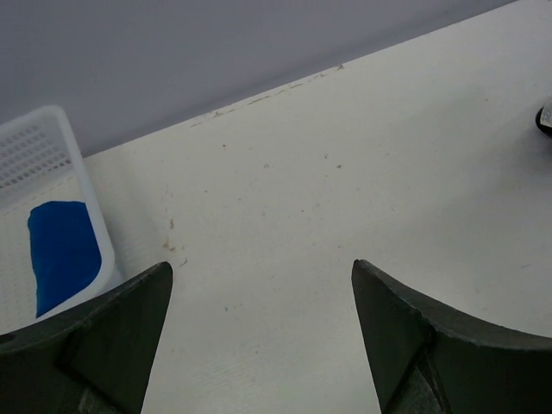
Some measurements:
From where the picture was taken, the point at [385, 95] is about 54 centimeters away.
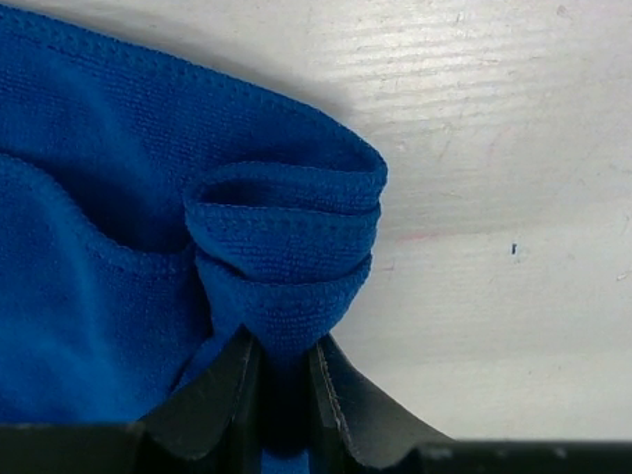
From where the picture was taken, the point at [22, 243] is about 16 centimeters away.
